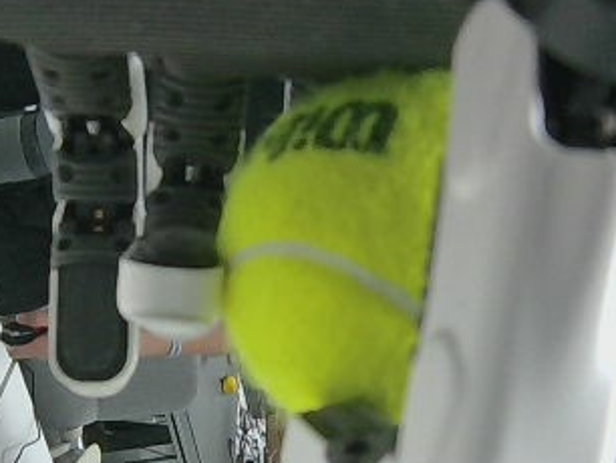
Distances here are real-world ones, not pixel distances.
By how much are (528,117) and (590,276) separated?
0.049ft

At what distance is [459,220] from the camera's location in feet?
0.29

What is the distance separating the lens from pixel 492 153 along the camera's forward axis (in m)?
0.09

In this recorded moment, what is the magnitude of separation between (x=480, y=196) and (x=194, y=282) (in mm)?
79

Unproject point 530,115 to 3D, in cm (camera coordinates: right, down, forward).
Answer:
(1.9, -1.0, 8.3)

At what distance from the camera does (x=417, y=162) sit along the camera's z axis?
118 millimetres

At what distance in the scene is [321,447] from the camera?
115 mm

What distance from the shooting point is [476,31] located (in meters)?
0.09

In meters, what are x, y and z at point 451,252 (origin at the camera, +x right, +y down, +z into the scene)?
(0.013, 0.002, 0.090)

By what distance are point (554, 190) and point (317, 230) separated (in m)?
0.04

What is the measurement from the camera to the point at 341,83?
4.93 inches

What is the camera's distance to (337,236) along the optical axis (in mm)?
122

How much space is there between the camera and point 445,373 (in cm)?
8.8

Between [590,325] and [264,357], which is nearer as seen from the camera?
[590,325]

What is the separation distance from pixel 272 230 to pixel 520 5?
2.07 inches

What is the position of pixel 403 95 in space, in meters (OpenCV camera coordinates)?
(0.012, -0.017, 0.120)

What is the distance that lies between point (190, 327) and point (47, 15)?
2.67 inches

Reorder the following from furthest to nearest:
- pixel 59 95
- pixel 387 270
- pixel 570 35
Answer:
pixel 59 95, pixel 387 270, pixel 570 35

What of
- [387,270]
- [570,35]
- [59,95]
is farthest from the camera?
[59,95]

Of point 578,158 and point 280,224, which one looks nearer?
point 578,158

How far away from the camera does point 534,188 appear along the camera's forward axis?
0.08m

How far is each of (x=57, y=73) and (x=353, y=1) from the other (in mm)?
73

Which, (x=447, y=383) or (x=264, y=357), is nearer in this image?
(x=447, y=383)
